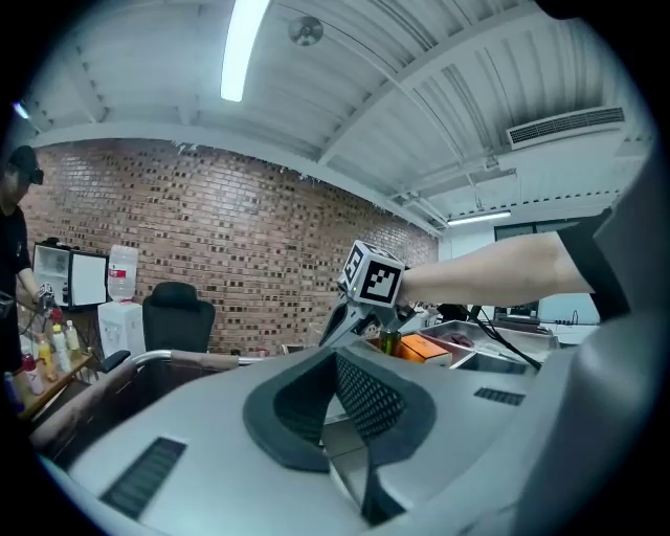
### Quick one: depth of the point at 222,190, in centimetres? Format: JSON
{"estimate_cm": 191.6}

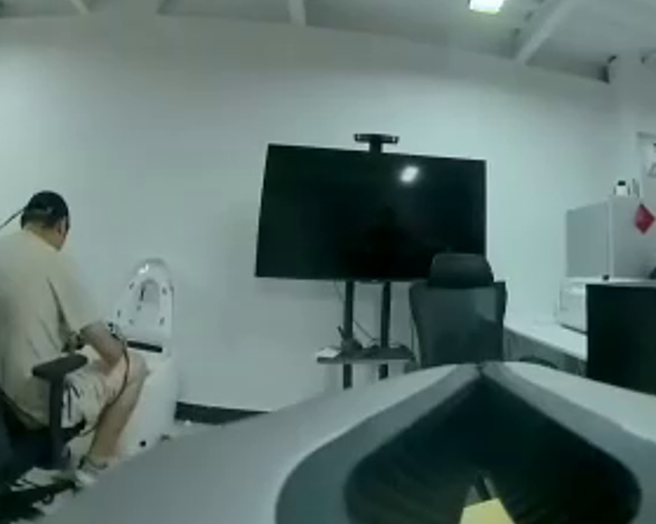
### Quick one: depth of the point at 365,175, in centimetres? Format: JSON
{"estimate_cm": 283.8}

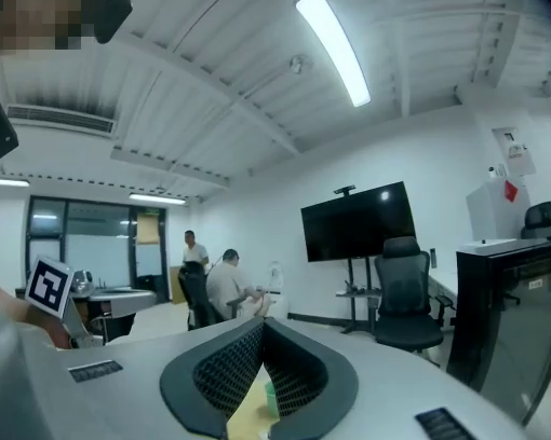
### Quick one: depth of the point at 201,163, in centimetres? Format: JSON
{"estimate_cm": 433.4}

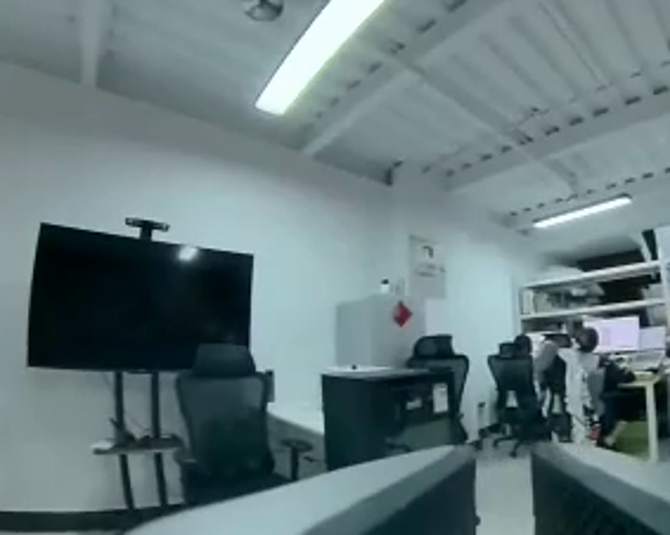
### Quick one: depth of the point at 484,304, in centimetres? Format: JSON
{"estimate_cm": 590.8}

